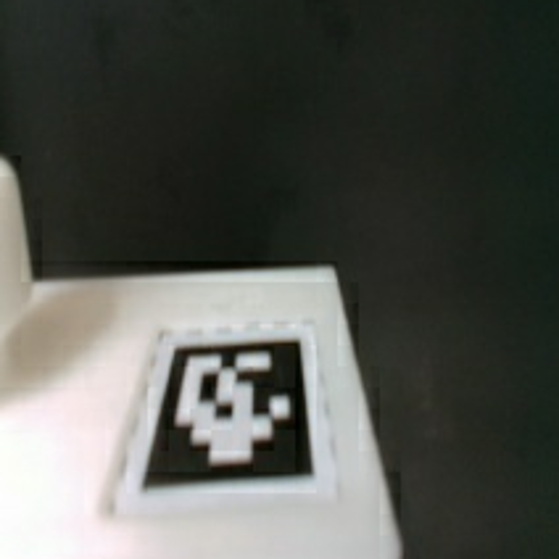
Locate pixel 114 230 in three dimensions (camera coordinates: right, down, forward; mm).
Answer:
(-52, -9, 131)

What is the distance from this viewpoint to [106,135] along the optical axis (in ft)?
0.41

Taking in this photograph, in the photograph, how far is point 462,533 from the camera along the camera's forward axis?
0.16m

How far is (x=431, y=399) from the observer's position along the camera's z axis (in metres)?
0.14

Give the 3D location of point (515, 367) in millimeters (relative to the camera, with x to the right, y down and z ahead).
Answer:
(80, 17, 143)

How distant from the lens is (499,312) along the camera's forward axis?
5.45 inches

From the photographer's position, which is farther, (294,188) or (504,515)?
(504,515)

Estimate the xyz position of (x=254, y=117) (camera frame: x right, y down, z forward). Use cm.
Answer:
(-0.7, -2.7, 12.4)

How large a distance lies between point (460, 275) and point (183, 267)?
3.53 inches

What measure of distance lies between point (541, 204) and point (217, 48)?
0.339 feet

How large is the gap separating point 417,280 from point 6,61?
13.0 centimetres

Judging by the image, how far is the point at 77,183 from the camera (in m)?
0.13

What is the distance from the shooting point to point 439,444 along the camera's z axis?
5.85 inches

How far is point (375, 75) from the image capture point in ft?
0.40

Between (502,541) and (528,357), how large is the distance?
0.04 meters

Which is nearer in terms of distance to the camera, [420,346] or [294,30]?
[294,30]

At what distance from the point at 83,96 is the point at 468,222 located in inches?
4.69

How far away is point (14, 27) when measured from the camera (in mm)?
118

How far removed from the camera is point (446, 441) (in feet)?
0.49

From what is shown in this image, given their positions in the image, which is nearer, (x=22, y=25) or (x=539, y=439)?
(x=22, y=25)
